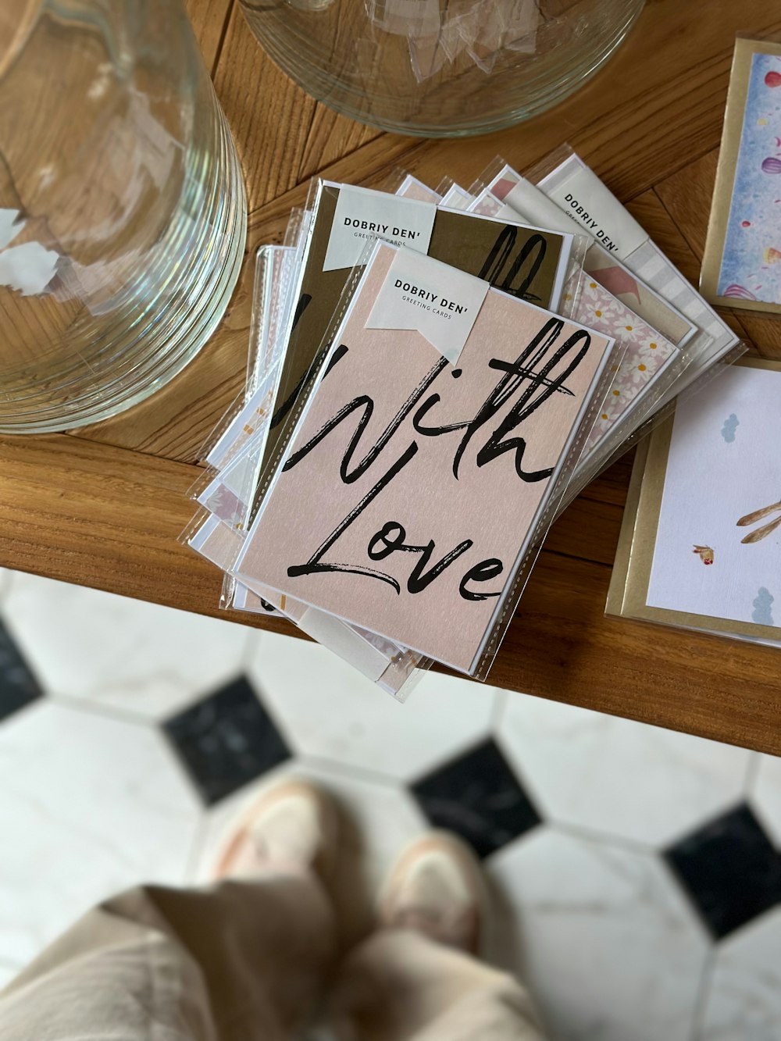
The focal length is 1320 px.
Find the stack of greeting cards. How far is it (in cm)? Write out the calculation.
Location: (439, 405)
Edges: (268, 609), (609, 193)
Apparent span = √((609 - 268)² + (609 - 193)²) = 538 px
Real span ≈ 22.6 cm
Depth = focal length × real span / apparent span = 1320 × 22.6 / 538 = 55.4 cm
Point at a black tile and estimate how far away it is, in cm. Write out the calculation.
Location: (477, 800)
Edges: (425, 777), (534, 825)
Apparent span = √((534 - 425)² + (825 - 777)²) = 119 px
Real span ≈ 8.4 cm
Depth = focal length × real span / apparent span = 1320 × 8.4 / 119 = 93.2 cm
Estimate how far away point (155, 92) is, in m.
0.48
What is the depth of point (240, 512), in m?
0.57
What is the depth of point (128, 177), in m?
0.48
